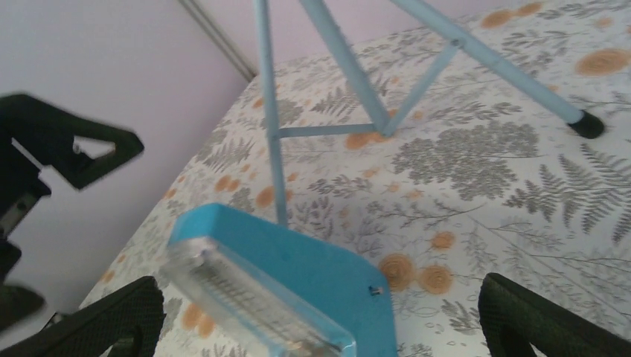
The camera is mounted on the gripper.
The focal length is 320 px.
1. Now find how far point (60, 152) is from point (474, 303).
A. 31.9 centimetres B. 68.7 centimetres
A.
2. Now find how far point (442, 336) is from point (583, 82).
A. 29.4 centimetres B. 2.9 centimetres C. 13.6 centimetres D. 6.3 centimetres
A.
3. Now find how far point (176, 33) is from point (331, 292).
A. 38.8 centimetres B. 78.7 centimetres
B.
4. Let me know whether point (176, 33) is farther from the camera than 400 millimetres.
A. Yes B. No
A.
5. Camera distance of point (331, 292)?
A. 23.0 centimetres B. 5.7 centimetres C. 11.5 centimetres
A.
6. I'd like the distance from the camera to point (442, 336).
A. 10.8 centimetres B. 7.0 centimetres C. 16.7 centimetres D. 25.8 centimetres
D.
